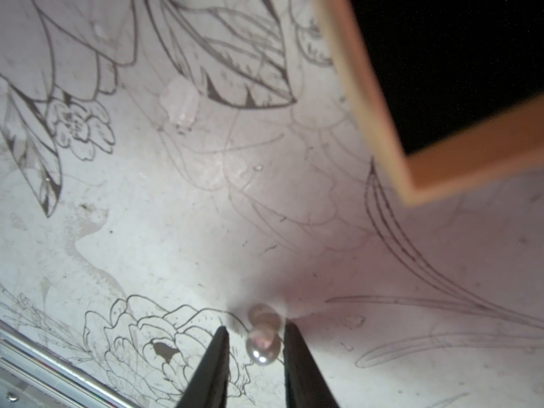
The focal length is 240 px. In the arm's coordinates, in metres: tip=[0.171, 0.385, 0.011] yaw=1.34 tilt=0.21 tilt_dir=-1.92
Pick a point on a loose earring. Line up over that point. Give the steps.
Loose earring: pixel (263, 348)
Spot straight below the gripper: (257, 340)
Error right in the picture ≈ 0.002 m
Error up in the picture ≈ -0.001 m
Picture right, in the arm's axes = (cos(yaw), sin(yaw)) = (cos(1.34), sin(1.34)) = (0.229, 0.973)
Picture up, in the arm's axes = (-sin(yaw), cos(yaw)) = (-0.973, 0.229)
Move = error right × picture right + error up × picture up = 0.002 × (0.229, 0.973) + (-0.001) × (-0.973, 0.229) = (0.001, 0.002) m
Goal = tip + move = (0.171, 0.385) + (0.001, 0.002) = (0.172, 0.387) m
Length of the move = √(0.001² + 0.002²) = 0.002 m
Lined up before the move (within 0.02 m)? 0.002 < 0.02, so yes
